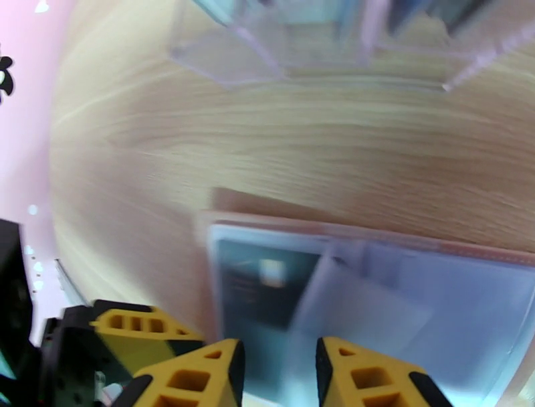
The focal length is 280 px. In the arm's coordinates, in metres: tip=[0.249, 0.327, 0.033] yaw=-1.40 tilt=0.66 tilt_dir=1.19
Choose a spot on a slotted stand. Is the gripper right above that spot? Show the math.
Slotted stand: pixel (322, 61)
Spot straight below the gripper: (309, 326)
Error right in the picture ≈ 0.003 m
Error up in the picture ≈ 0.102 m
Picture right, in the arm's axes = (cos(yaw), sin(yaw)) = (cos(-1.40), sin(-1.40)) = (0.170, -0.985)
Picture up, in the arm's axes = (-sin(yaw), cos(yaw)) = (0.985, 0.170)
Move = error right * picture right + error up * picture up = 0.003 * (0.170, -0.985) + 0.102 * (0.985, 0.170) = (0.101, 0.014) m
New position = tip + move = (0.249, 0.327) + (0.101, 0.014) = (0.350, 0.341) m
Distance to move = sqrt(0.101^2 + 0.014^2) = 0.102 m
Lined up (within 0.02 m)? 0.102 >= 0.02, so no
